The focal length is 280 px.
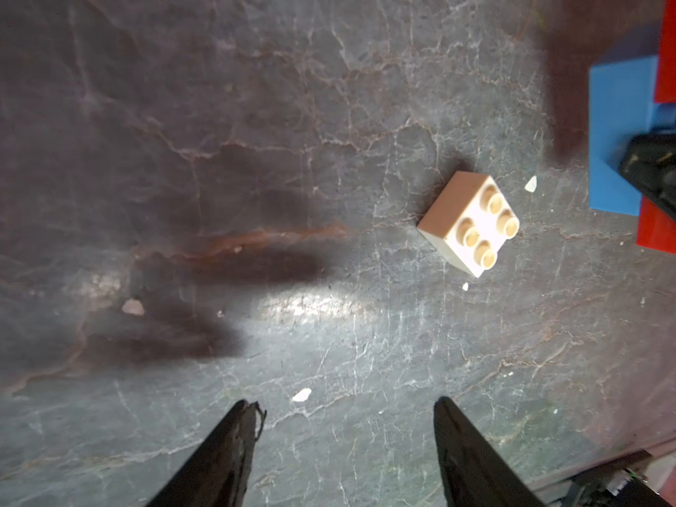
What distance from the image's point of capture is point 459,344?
171mm

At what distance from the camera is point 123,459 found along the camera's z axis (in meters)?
0.112

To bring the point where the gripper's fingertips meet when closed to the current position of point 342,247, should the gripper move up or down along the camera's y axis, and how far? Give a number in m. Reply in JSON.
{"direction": "up", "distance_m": 0.052}

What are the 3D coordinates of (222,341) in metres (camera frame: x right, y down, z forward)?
(-0.045, 0.032, 0.113)

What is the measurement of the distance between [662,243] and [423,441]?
6.34 inches

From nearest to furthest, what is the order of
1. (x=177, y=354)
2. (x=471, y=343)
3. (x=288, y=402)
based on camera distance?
(x=177, y=354), (x=288, y=402), (x=471, y=343)

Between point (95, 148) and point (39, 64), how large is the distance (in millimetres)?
20

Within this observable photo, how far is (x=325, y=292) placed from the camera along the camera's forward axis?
0.407 feet

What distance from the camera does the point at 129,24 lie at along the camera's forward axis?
77 mm

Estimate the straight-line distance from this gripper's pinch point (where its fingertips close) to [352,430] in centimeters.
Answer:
7.4

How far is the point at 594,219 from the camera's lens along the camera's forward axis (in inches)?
7.39

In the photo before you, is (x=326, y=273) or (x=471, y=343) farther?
(x=471, y=343)

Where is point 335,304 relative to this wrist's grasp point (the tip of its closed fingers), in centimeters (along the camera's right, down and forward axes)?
(-0.3, -2.9, 3.3)

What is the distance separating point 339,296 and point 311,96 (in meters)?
0.076

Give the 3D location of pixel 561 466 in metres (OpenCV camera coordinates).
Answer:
(0.241, 0.215, 0.302)

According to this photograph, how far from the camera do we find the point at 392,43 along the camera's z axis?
0.340 ft

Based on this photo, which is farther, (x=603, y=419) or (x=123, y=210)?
(x=603, y=419)

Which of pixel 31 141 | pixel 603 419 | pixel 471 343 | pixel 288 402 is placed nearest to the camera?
pixel 31 141

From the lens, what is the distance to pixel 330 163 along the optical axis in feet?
0.355

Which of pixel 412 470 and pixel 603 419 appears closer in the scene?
pixel 412 470

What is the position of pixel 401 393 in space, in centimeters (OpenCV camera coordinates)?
(3.6, 7.5, 16.4)

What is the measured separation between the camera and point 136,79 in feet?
0.264

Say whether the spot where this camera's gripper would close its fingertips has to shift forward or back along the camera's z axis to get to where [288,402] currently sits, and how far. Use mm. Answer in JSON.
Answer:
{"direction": "forward", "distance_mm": 39}

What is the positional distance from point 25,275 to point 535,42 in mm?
209

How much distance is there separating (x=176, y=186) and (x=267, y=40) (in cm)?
5.2

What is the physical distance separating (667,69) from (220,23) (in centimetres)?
14.2

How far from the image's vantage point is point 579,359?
241 millimetres
